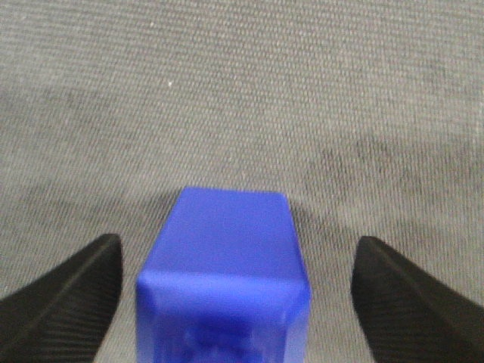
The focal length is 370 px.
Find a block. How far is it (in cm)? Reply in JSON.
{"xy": [228, 258], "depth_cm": 10.6}
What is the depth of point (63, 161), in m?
0.168
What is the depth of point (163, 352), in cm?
9.7
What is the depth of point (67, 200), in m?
0.173
